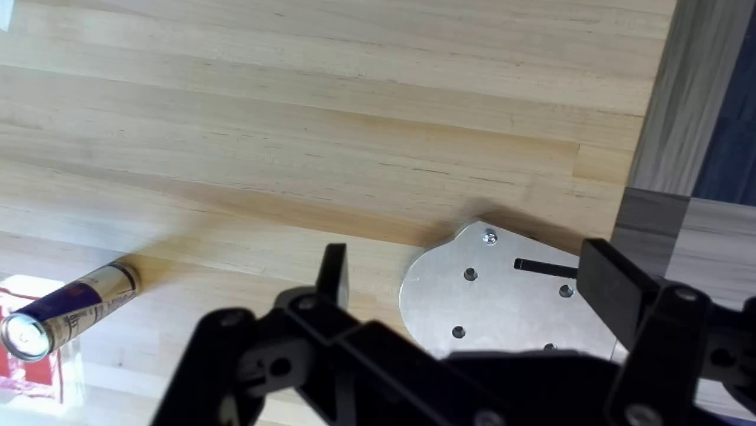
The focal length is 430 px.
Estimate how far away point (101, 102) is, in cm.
48.6
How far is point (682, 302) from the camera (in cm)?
10.5
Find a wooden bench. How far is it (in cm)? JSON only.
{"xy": [295, 118], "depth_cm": 46.3}
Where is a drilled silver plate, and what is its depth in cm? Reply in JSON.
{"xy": [508, 307], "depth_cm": 46.5}
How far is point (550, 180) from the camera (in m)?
0.45
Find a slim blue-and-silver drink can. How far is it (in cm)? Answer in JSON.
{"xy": [77, 310], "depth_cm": 44.1}
